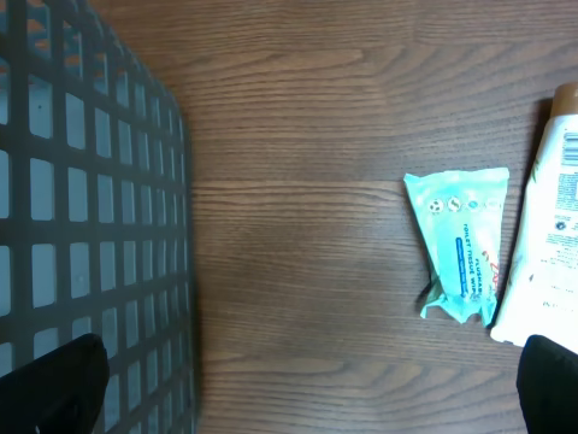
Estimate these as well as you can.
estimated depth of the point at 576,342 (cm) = 29.3
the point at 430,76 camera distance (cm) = 34.5
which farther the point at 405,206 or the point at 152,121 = point at 405,206
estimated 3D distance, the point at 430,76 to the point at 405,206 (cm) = 11.9
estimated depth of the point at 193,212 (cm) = 38.0
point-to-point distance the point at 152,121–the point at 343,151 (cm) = 16.5
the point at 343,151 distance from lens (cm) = 35.7
